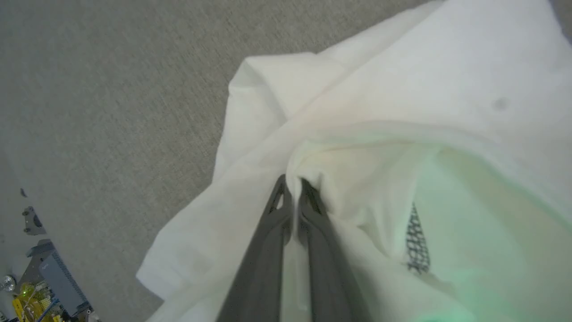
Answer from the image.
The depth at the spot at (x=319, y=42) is 0.103 meters.
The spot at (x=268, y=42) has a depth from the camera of 0.104 meters.
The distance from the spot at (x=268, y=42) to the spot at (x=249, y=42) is 0.010 meters.
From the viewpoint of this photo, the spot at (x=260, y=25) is 0.104 meters away.
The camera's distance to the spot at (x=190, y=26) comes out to 0.107 meters.
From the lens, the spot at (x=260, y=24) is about 0.104 meters away.
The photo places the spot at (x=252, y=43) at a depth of 0.105 meters.
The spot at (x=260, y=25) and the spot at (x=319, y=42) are 0.030 meters apart.
